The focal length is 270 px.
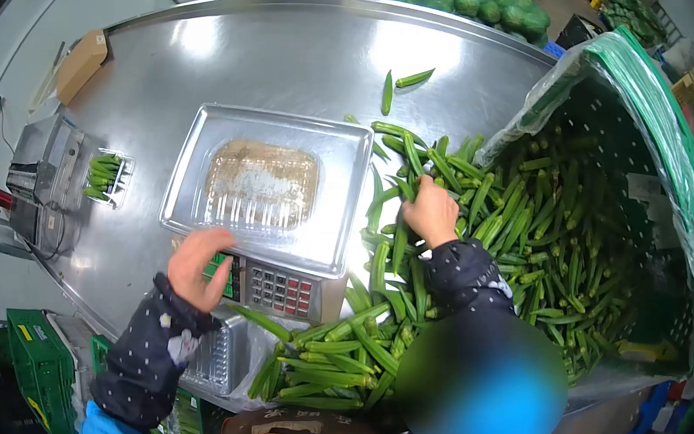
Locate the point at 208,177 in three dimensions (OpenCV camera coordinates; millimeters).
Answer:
(-238, -65, 418)

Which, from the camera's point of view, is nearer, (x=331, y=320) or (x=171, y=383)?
(x=171, y=383)

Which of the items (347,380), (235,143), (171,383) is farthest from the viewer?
(235,143)

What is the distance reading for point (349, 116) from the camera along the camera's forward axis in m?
0.537

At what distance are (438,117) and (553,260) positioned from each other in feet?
1.350

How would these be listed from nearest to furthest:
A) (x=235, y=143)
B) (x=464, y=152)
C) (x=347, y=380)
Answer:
(x=347, y=380)
(x=235, y=143)
(x=464, y=152)

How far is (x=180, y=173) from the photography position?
0.414 metres

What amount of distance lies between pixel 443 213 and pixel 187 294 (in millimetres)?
359

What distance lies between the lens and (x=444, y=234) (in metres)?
0.377

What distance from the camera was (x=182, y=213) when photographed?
1.334 ft

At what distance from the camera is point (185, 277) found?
0.810 ft

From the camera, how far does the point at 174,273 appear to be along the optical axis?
249 millimetres

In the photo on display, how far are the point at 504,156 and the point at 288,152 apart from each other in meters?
0.412

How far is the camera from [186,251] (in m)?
0.259

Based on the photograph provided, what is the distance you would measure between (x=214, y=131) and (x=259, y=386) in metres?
0.479

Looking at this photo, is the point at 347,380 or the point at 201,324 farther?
the point at 347,380

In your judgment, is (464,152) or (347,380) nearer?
(347,380)

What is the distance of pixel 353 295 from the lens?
1.570 ft

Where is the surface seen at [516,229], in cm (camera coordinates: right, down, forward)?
(31.1, 2.8, 42.9)

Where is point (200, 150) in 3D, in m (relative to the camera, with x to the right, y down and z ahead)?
(-0.263, -0.114, 0.423)

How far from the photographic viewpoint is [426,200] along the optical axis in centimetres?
40.3

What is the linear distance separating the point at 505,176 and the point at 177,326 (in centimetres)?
59.9

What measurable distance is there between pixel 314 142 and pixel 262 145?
0.294 feet
